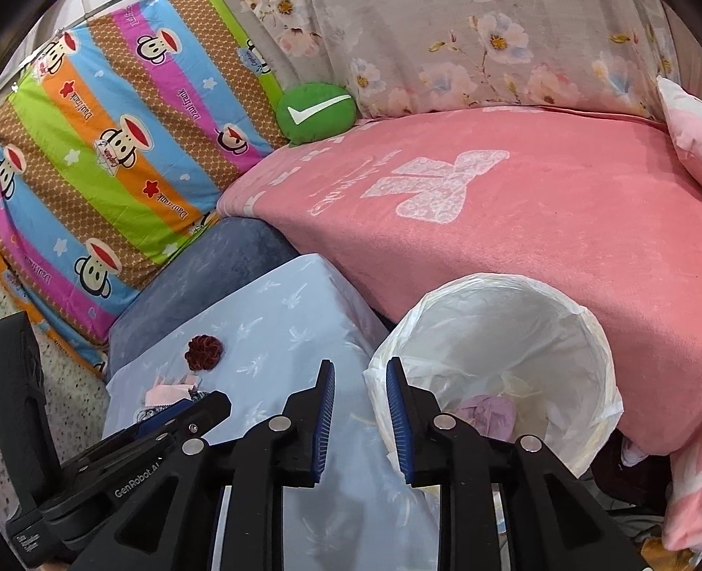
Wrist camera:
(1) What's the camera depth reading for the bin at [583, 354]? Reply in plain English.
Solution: Roughly 22.2 centimetres.
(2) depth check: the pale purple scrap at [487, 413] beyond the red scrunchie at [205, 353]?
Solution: No
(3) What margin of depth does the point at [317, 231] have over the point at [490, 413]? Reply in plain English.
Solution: 25.1 centimetres, approximately.
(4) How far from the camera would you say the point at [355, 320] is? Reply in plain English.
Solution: Depth: 40.8 centimetres.
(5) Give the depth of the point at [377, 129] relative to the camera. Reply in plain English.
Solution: About 89.7 centimetres.
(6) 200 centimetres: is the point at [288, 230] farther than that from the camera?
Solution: No
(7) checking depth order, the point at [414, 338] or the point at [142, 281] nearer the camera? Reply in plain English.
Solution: The point at [414, 338], it seems.
